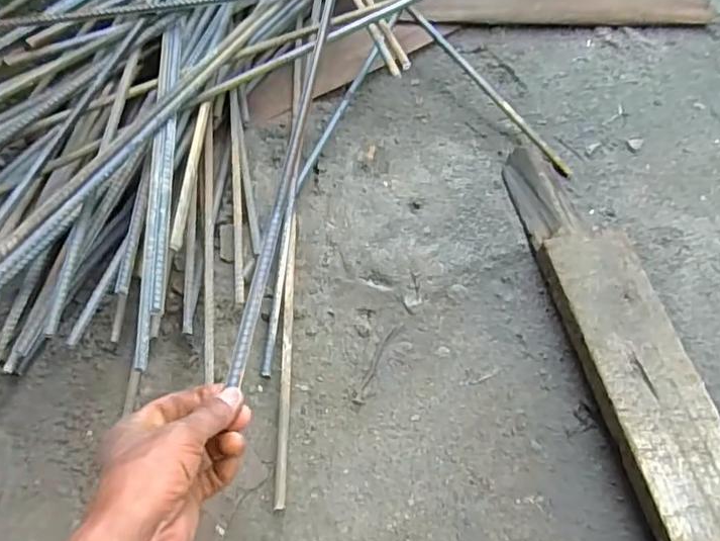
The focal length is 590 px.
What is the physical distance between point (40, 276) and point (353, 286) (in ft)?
1.104

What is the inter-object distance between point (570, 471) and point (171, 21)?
66.1 centimetres

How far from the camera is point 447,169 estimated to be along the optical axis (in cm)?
74.7

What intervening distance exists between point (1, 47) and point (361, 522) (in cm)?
63.0

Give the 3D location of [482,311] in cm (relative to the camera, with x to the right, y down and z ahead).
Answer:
(13.9, 4.7, 67.1)

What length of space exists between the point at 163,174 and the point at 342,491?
1.180 feet

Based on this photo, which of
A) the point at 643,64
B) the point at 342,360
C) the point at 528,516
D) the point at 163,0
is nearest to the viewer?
the point at 528,516

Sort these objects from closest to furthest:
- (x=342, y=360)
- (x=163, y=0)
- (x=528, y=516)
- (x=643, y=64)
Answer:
(x=528, y=516) < (x=342, y=360) < (x=163, y=0) < (x=643, y=64)

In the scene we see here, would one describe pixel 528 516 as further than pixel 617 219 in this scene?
No

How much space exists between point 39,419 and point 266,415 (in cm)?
23.4

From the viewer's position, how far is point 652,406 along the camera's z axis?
56.5 cm

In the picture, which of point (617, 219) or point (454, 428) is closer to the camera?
point (454, 428)

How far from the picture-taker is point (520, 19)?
89.1 centimetres

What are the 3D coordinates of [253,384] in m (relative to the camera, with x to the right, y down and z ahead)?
(-0.113, 0.122, 0.624)

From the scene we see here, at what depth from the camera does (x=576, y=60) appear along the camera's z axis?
2.848 feet

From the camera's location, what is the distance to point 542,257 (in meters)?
0.671

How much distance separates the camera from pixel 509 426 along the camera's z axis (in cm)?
60.8

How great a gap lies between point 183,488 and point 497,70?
0.733m

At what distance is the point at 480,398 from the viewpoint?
62.2cm

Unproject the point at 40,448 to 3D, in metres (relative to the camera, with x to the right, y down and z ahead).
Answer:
(-0.323, 0.180, 0.586)

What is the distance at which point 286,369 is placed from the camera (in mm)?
605

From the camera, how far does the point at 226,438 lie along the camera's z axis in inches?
16.52

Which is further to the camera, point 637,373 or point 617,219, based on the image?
point 617,219
